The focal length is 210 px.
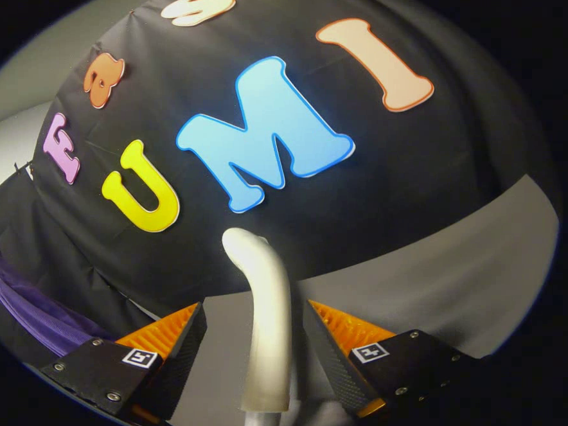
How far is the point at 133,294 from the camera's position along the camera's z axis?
708mm

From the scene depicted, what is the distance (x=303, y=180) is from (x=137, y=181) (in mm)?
474

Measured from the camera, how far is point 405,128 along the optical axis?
0.37 metres

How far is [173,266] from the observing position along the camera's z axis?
0.65 metres

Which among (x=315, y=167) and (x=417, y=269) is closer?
(x=417, y=269)

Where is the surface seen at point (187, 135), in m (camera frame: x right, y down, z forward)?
(-0.222, -0.215, 0.434)

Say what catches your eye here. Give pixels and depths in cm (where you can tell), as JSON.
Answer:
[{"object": "white garment steamer", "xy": [265, 277]}, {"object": "purple garment", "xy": [26, 297]}, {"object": "black cloth wall", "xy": [410, 156], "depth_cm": 39.9}]

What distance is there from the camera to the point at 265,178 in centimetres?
47.5

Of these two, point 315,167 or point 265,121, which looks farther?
point 315,167

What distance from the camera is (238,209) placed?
527 millimetres

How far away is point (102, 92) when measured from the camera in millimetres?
352

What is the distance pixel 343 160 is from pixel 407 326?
1.240 ft

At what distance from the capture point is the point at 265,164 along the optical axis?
0.46 m

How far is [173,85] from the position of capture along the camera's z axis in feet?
1.19

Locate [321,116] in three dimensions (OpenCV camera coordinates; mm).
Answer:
(84, -224, 385)

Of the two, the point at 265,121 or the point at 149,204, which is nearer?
the point at 265,121

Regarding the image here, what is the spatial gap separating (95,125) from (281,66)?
23.78 inches

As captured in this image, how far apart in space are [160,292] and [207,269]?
30.6 cm
